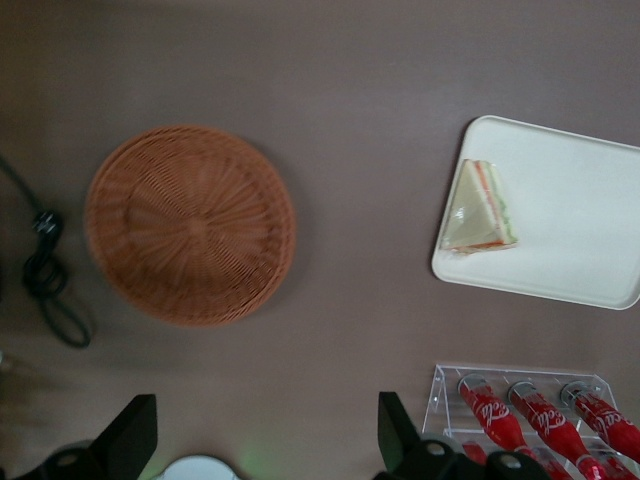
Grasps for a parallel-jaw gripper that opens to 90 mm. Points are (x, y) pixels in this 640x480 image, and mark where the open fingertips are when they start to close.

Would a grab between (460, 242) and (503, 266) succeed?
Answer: No

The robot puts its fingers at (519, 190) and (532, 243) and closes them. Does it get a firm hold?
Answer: No

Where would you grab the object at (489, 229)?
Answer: [[485, 203], [499, 255]]

